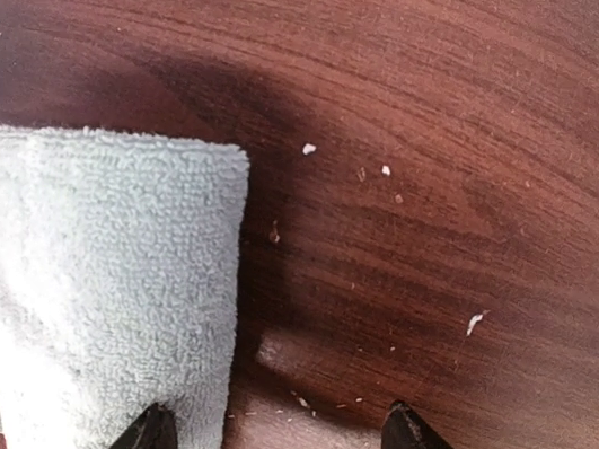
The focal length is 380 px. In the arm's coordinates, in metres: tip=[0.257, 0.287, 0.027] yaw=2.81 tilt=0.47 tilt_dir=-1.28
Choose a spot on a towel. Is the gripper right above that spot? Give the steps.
Towel: pixel (105, 231)
Where the gripper would land: (293, 394)
Error right in the picture ≈ -0.029 m
Error up in the picture ≈ 0.053 m
Picture right, in the arm's axes = (cos(yaw), sin(yaw)) = (cos(2.81), sin(2.81)) = (-0.946, 0.326)
Picture up, in the arm's axes = (-sin(yaw), cos(yaw)) = (-0.326, -0.946)
Move = error right · picture right + error up · picture up = -0.029 · (-0.946, 0.326) + 0.053 · (-0.326, -0.946) = (0.010, -0.060) m
Target = tip + move = (0.257, 0.287) + (0.010, -0.060) = (0.267, 0.227) m
Length of the move = √(0.010² + (-0.060)²) = 0.061 m
Lined up (within 0.02 m)? 0.061 ≥ 0.02, so no
